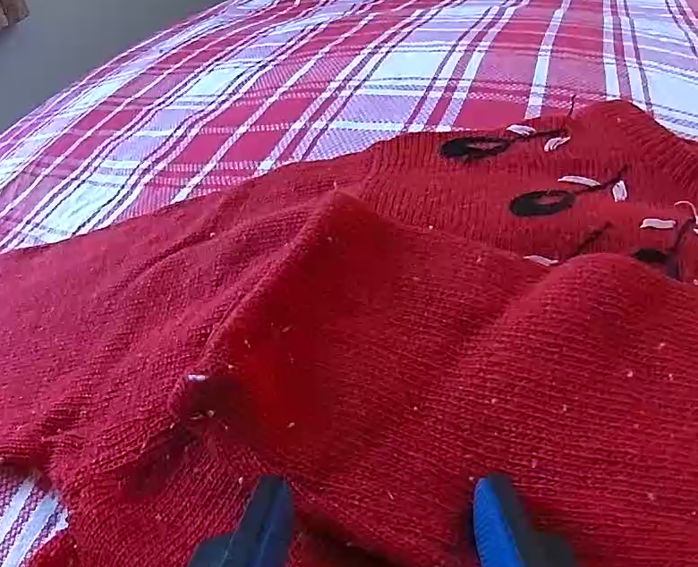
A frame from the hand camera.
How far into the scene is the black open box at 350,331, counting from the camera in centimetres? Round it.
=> no black open box visible
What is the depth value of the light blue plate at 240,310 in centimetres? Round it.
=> no light blue plate in view
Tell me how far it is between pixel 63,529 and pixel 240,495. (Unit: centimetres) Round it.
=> 5
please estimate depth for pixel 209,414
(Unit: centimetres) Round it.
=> 14
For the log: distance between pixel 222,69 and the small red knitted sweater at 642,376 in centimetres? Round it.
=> 41
